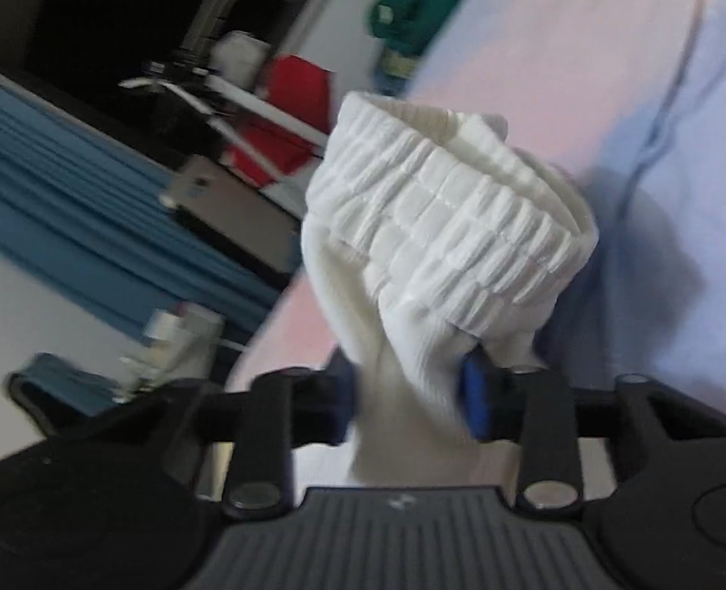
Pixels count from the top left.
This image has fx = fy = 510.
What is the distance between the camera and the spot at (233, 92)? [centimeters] 113.6 cm
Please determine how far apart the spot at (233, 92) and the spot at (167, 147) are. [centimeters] 101.5 cm
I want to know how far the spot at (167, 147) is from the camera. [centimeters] 199.4 cm
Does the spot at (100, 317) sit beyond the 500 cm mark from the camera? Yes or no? no
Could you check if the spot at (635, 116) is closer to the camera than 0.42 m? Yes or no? yes
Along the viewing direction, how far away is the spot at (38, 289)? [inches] 84.5 in
